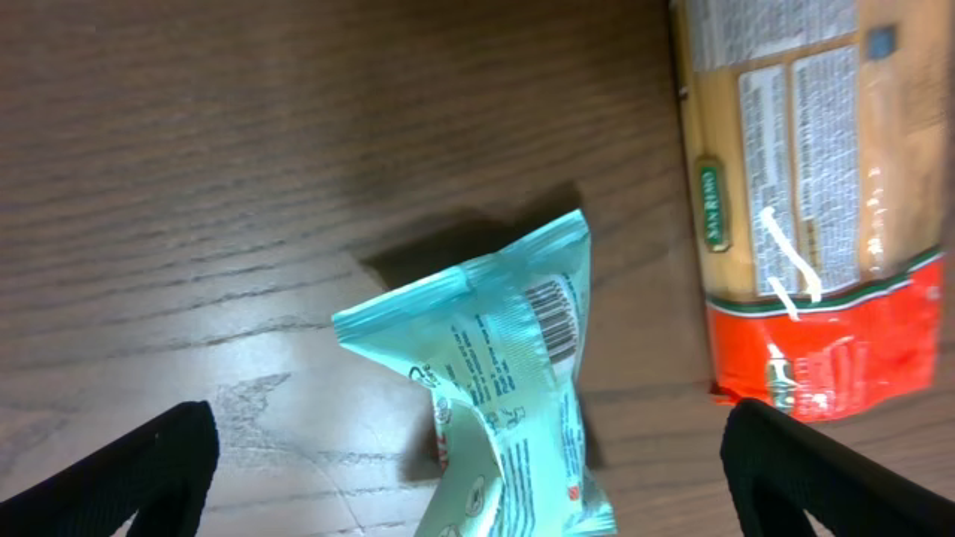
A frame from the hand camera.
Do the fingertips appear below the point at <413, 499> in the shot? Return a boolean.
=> False
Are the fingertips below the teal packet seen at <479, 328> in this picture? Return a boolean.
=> True
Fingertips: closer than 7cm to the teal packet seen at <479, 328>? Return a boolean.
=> True
